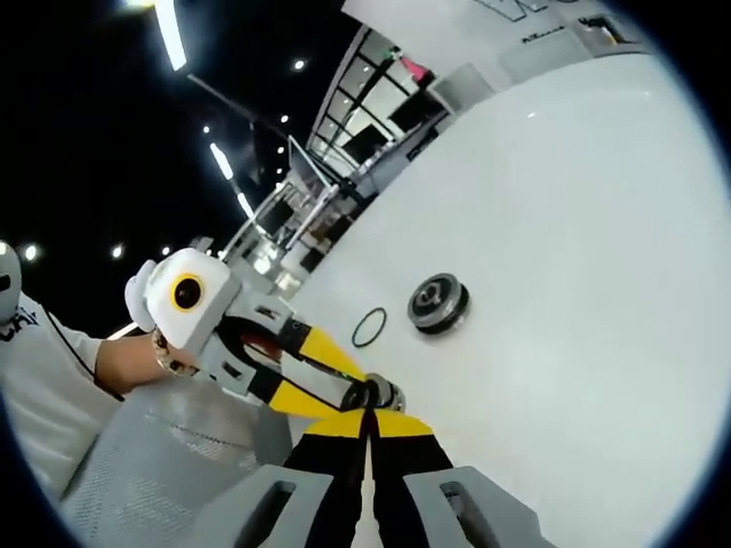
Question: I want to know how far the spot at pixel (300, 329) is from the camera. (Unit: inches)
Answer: That's 6.3 in.

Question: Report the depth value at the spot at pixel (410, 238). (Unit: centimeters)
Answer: Close to 29.9 cm.

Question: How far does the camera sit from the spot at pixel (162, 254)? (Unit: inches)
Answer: Its depth is about 119.0 in.

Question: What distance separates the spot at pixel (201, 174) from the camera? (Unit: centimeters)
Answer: Estimated at 265.2 cm.

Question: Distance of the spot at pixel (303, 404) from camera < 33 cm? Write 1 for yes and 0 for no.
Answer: 1

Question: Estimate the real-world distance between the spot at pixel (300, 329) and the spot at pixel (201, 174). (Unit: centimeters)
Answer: They're about 391.8 cm apart.

